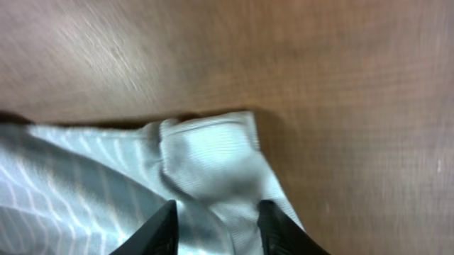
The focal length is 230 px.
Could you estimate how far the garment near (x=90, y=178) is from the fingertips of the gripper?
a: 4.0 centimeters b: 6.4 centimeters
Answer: b
